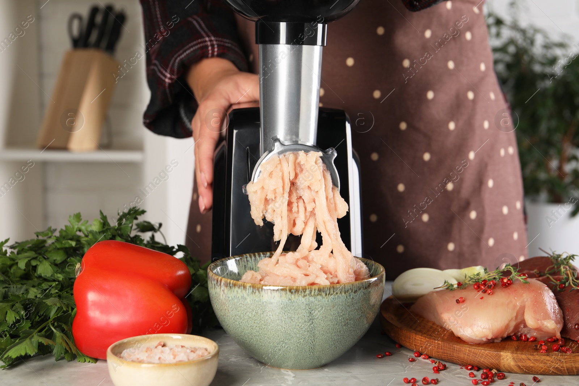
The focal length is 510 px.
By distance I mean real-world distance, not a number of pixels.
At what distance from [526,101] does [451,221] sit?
131cm

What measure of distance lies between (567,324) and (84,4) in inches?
85.5

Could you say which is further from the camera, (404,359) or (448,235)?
(448,235)

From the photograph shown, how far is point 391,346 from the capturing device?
69cm

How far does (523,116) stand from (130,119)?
1.70 m

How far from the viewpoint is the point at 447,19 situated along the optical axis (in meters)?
1.11

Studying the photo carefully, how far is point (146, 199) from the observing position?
2057 mm

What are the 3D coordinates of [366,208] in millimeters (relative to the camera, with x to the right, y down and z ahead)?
(165, 33, 1104)

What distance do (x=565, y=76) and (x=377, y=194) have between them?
1.55m

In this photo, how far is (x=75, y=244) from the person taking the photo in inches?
31.1

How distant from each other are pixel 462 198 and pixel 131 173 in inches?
61.9

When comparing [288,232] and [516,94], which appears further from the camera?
[516,94]

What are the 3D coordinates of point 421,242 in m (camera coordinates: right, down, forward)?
(0.29, 0.11, 1.12)

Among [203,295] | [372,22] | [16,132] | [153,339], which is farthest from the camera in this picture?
[16,132]

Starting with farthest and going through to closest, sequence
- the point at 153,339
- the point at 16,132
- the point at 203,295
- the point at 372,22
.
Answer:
the point at 16,132 → the point at 372,22 → the point at 203,295 → the point at 153,339

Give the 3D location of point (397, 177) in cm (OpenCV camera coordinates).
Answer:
(23, -3, 110)

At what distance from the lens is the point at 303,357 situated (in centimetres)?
58

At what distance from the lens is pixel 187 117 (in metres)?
1.11

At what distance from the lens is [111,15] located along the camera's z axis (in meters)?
2.05

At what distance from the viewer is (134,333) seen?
640 millimetres

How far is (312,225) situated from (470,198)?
0.58m

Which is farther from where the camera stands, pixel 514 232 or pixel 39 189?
pixel 39 189

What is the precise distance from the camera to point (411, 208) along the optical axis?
3.61ft
